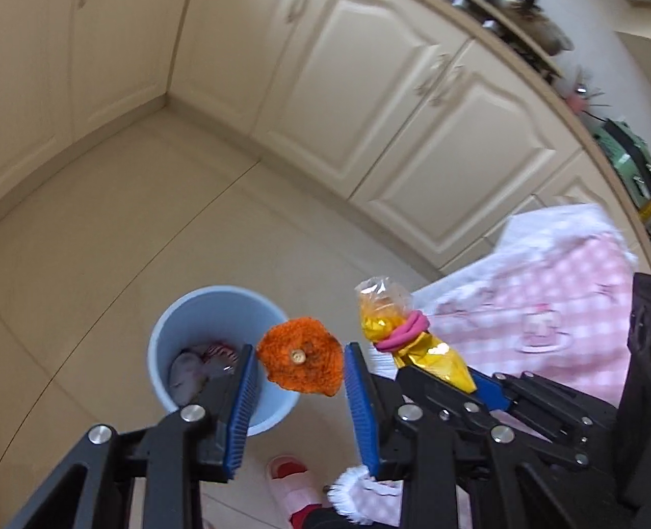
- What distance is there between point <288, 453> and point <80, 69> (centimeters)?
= 113.2
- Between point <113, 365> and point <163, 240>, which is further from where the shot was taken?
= point <163, 240>
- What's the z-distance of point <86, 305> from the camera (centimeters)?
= 58.1
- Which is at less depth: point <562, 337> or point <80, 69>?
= point <562, 337>
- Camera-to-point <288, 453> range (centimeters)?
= 63.1
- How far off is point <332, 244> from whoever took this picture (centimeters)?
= 102.8
